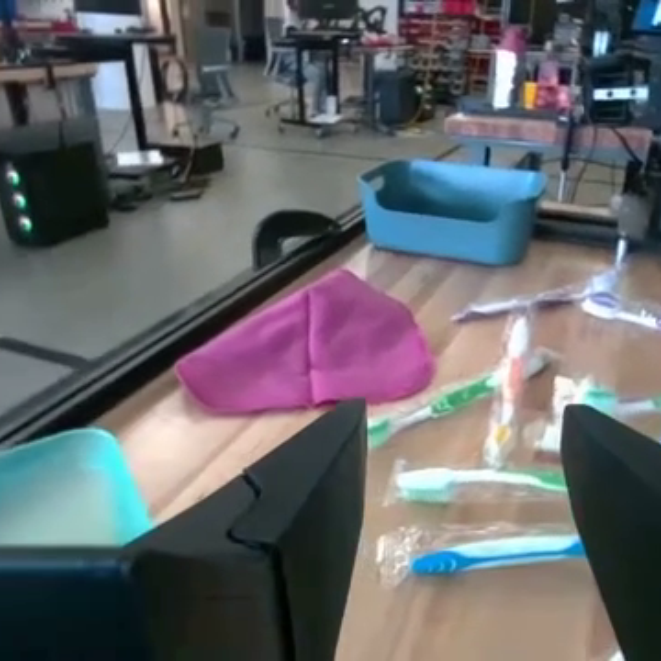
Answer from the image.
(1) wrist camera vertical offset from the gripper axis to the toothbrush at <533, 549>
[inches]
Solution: 5.6 in down.
